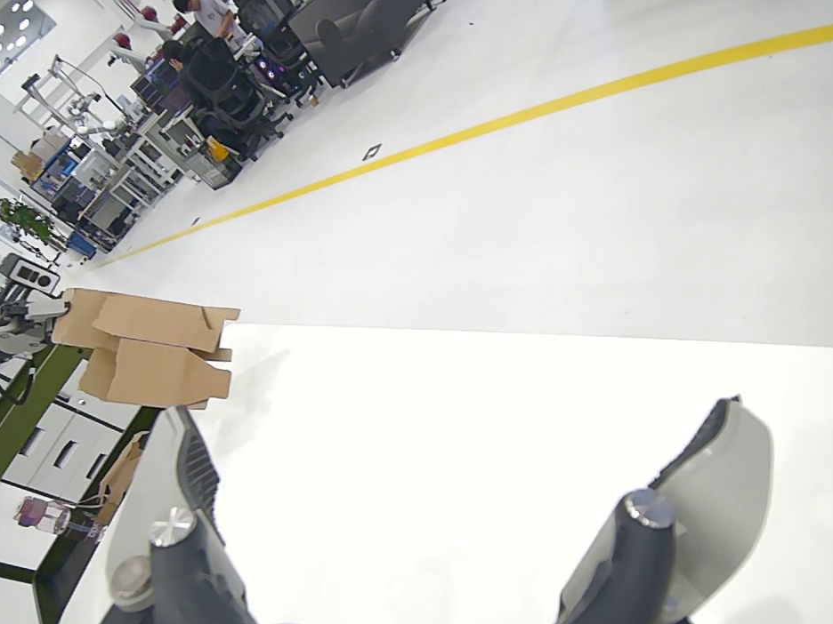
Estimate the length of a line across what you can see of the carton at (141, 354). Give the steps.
Actual size: about 13.8 cm
Opposite edges: (135, 403), (149, 298)
Size in the image = sqrt((149 - 135)^2 + (403 - 298)^2) = 106 px
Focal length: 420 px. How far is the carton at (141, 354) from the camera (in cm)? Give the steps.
Depth = focal length * actual size / size in the image = 420 * 13.8 / 106 = 54.7 cm
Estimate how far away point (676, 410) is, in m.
0.296
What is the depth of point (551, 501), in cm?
31.7
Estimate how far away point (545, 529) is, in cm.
30.9
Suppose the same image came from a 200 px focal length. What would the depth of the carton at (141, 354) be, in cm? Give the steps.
Depth = focal length * actual size / size in the image = 200 * 13.8 / 106 = 26.0 cm
